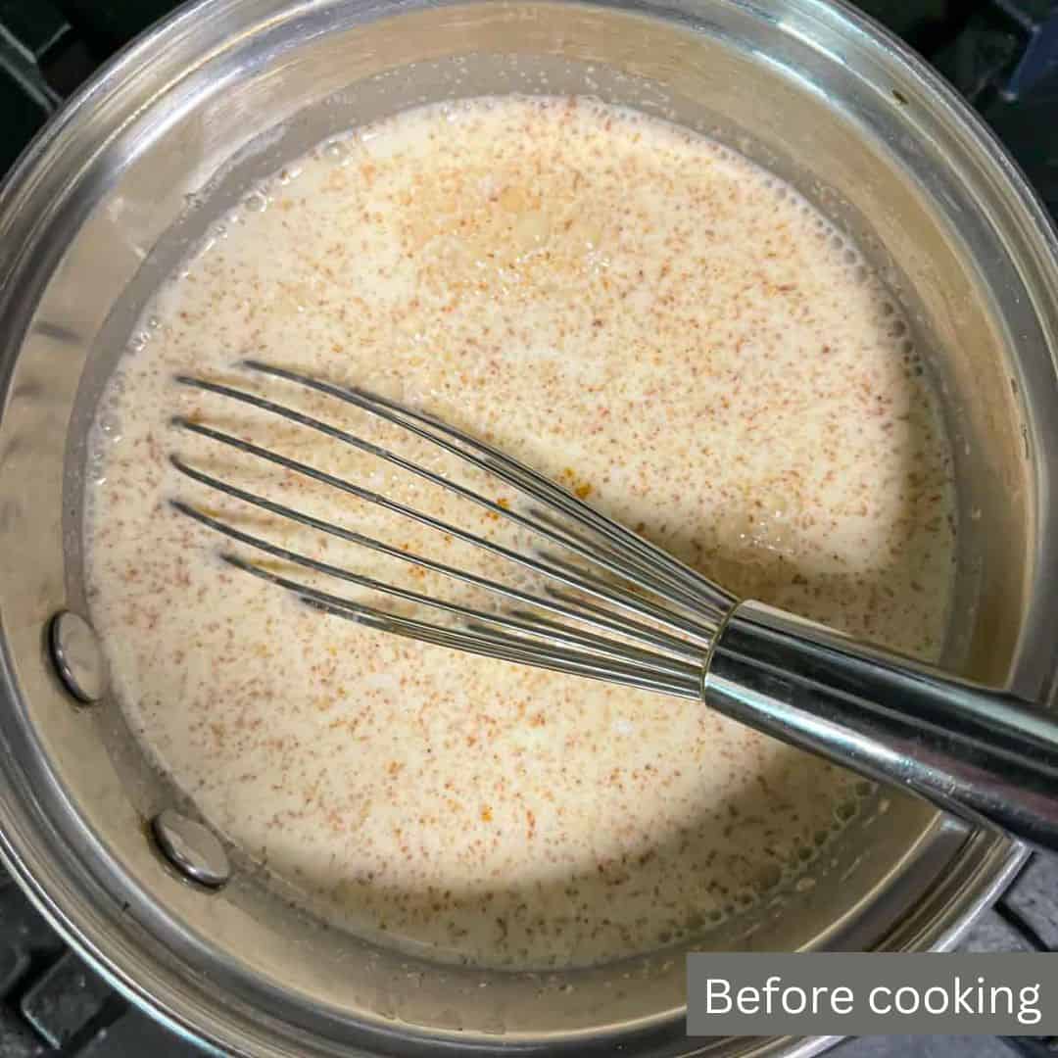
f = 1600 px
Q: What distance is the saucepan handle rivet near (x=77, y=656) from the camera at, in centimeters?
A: 27.7 centimeters
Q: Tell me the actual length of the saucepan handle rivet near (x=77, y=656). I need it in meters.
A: 0.017 meters
